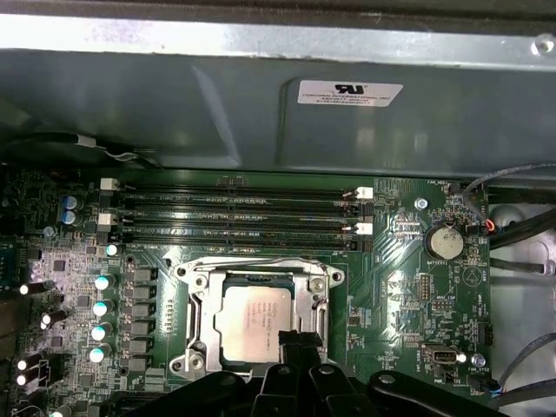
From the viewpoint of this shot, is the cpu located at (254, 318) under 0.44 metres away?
Yes
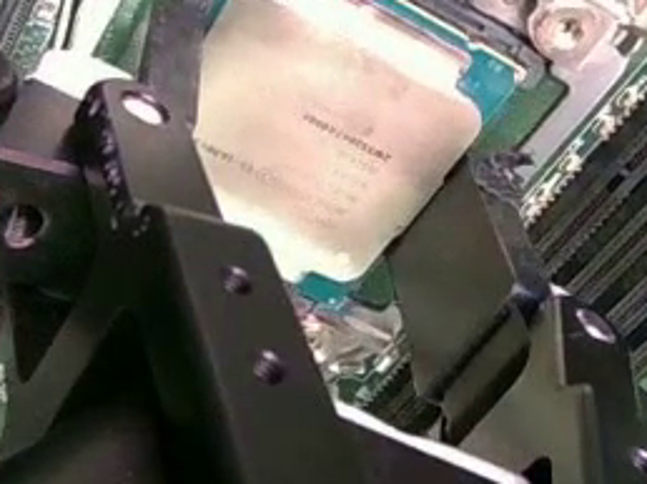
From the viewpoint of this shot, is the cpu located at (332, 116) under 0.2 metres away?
Yes
